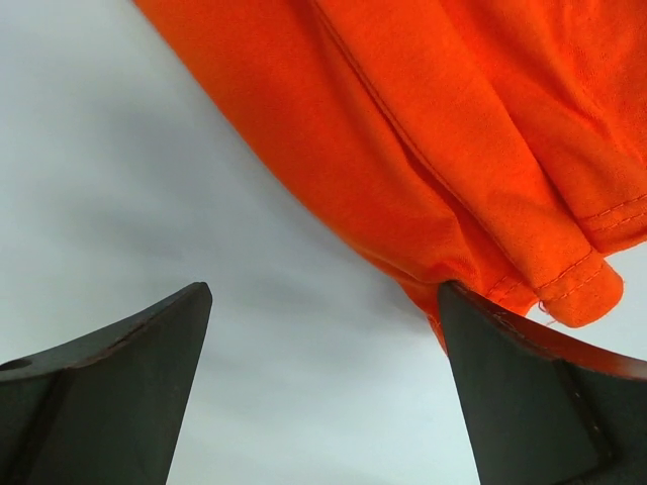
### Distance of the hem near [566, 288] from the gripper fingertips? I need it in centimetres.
About 9.0 centimetres.

